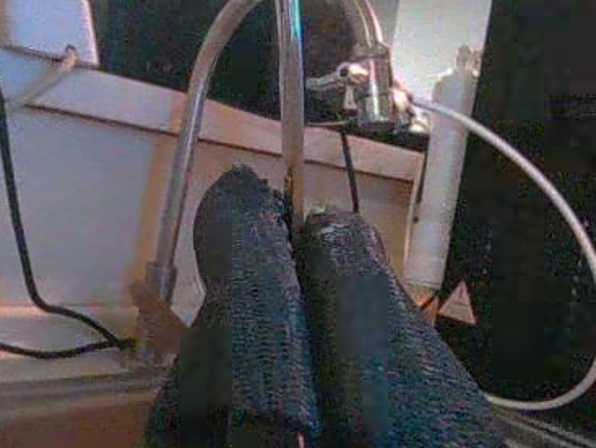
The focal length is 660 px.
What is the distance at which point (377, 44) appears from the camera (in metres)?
0.430

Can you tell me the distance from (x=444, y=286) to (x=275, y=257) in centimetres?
68.2

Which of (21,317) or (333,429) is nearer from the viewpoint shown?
(333,429)

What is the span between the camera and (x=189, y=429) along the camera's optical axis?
2.40 inches

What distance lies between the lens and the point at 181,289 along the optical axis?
65.7 centimetres

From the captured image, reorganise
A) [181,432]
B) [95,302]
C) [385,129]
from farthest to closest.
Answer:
[95,302] > [385,129] > [181,432]

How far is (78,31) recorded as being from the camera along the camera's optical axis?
0.471 meters

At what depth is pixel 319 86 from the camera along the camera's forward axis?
0.433 m

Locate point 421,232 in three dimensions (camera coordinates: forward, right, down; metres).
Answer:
(0.751, 0.135, 0.011)

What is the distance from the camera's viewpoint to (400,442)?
6.0cm

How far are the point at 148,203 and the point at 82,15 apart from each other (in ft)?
0.614

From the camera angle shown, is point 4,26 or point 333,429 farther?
point 4,26

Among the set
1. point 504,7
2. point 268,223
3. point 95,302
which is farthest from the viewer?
point 504,7

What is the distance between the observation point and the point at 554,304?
641 millimetres

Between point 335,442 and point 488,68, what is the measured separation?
70.9cm

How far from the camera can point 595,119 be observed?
633mm

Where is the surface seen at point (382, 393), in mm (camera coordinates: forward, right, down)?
(63, 8, 16)

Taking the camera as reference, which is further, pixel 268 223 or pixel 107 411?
pixel 107 411

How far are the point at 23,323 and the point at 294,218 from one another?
1.581 ft

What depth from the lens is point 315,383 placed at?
0.220ft

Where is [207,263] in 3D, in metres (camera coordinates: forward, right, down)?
(0.085, -0.012, 0.005)

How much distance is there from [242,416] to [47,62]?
1.572ft

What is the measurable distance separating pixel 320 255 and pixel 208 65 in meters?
0.475
